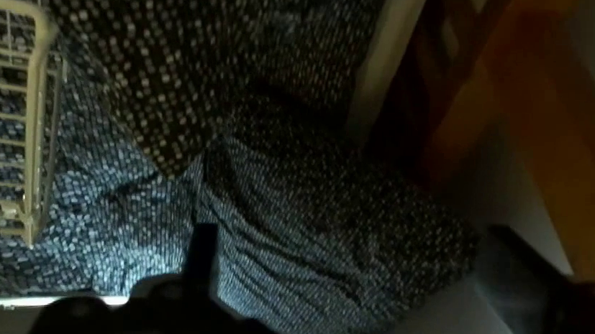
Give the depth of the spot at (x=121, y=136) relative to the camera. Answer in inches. 33 inches
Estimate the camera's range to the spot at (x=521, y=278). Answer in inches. 6 inches
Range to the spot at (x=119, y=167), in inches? 37 inches
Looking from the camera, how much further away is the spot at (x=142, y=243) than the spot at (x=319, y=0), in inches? 27 inches
